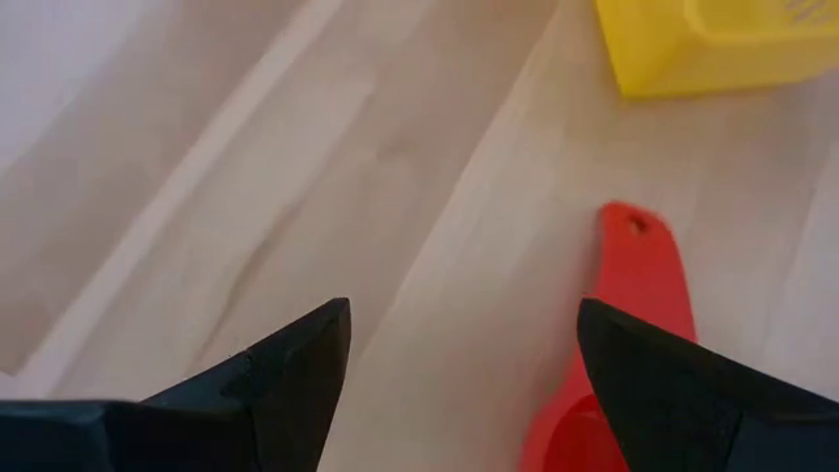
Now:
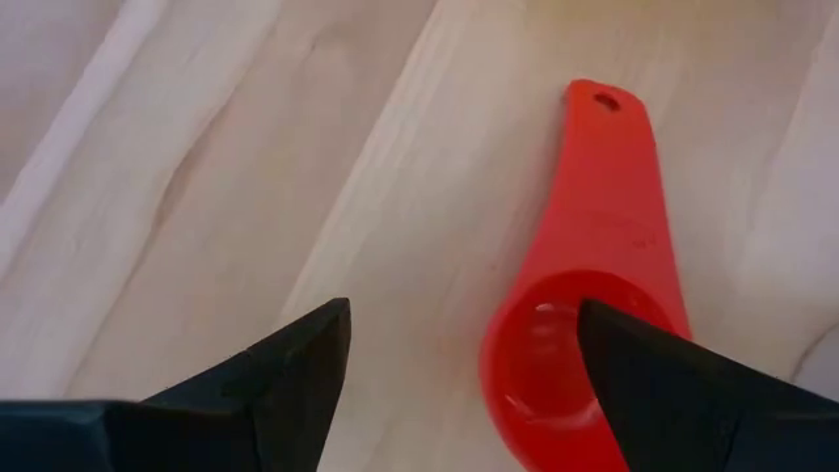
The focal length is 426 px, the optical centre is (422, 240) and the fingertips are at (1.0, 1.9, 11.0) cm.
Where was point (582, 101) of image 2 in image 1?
[616, 220]
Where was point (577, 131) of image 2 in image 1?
[612, 246]
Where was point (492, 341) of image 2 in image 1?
[543, 444]
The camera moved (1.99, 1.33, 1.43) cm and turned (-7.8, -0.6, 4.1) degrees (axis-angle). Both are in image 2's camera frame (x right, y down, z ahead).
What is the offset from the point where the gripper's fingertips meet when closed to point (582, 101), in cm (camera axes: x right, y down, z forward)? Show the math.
In image 1: (616, 220)
Lens distortion: small
Corrected for the turn = (616, 220) rotated by (7.8, 0.6, -4.1) degrees = (621, 147)
Disparity in y = 147 − 101 = 46 px
Pixels from centre = 147 − 240 = -93 px
Depth = (focal length × move down − pixels from centre × move ahead) ÷ disparity = (426 × 1.33 − (-93) × 1.43) ÷ 46 = (566.58 − (-132.99)) ÷ 46 = 699.57 ÷ 46 = 15.2 cm
Right of the camera = (x − centre x) × depth ÷ focal length = (582 − 422) × 15.2 ÷ 426 = 5.7 cm
Down from the camera = (y − centre y) × depth ÷ focal length = (101 − 240) × 15.2 ÷ 426 = -5.0 cm
From the fingertips = (right, down, depth) − fingertips = (5.7, -5.0, 15.2) − (1.0, 1.9, 11.0) = (4.7, -6.9, 4.2) cm
Would the fingertips close on that exact spot? no
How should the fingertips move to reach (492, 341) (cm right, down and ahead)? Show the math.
In image 1: (543, 444)
Lens distortion: small
Corrected for the turn = (543, 444) rotated by (7.8, 0.6, -4.1) degrees = (553, 369)
Disparity in x = 553 − 492 = 61 px
Pixels from centre = 553 − 422 = 131 px
Depth = (focal length × move right − pixels from centre × move ahead) ÷ disparity = (426 × 1.99 − 131 × 1.43) ÷ 61 = (847.74 − 187.33) ÷ 61 = 660.41 ÷ 61 = 10.8 cm
Right of the camera = (x − centre x) × depth ÷ focal length = (492 − 422) × 10.8 ÷ 426 = 1.8 cm
Down from the camera = (y − centre y) × depth ÷ focal length = (341 − 240) × 10.8 ÷ 426 = 2.6 cm
From the fingertips = (right, down, depth) − fingertips = (1.8, 2.6, 10.8) − (1.0, 1.9, 11.0) = (0.8, 0.7, -0.2) cm
Would the fingertips close on that exact spot? yes
